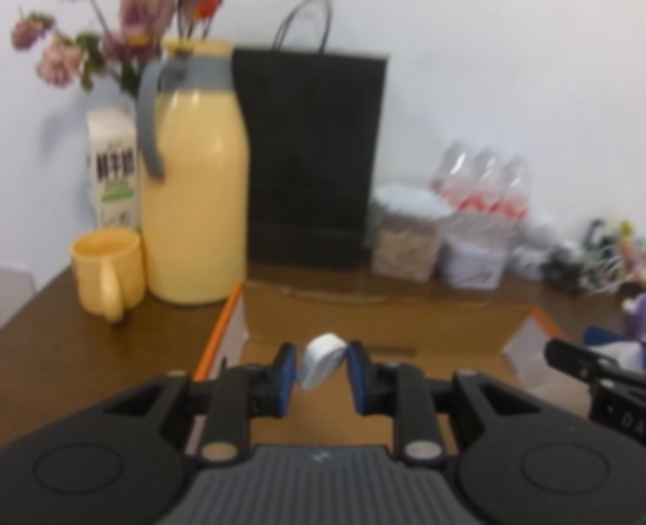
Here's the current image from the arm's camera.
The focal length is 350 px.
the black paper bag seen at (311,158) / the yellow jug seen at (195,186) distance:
189 mm
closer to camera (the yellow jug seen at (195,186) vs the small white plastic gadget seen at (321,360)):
The small white plastic gadget
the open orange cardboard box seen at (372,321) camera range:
353 mm
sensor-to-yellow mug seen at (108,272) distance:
322 mm
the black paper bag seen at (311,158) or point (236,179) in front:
Point (236,179)
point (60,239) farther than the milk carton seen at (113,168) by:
224 mm
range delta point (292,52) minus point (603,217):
-195 mm
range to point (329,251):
534 mm
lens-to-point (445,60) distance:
511 mm
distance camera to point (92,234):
381 mm
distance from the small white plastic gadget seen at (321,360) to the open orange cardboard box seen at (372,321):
220 mm
